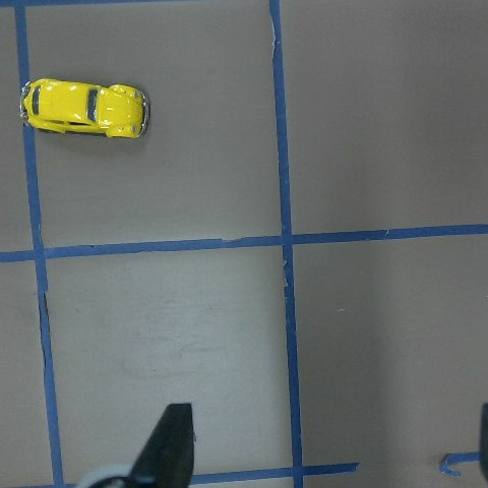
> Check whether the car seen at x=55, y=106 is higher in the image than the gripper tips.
Yes.
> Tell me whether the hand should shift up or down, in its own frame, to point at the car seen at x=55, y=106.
Shift up.
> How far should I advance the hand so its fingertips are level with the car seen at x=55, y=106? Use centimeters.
About 28.4 cm, forward only.
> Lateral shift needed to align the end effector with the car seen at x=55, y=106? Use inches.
Maybe 9.1 in left.
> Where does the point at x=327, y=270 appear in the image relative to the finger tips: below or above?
In the image, the point at x=327, y=270 is above the finger tips.
